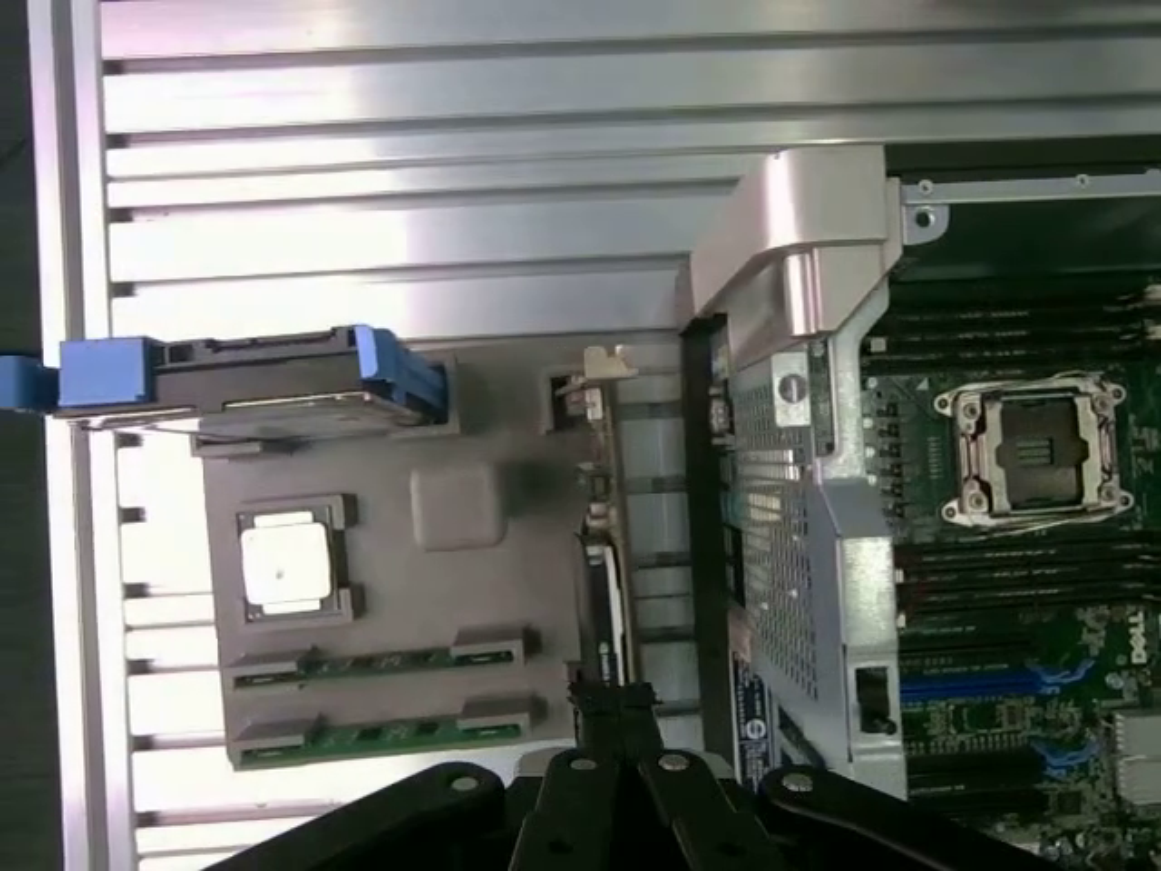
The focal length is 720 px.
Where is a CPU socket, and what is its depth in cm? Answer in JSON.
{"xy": [1038, 440], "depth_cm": 36.6}
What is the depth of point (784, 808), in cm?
9.6
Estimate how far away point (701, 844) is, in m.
0.084
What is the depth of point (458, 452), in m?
0.372
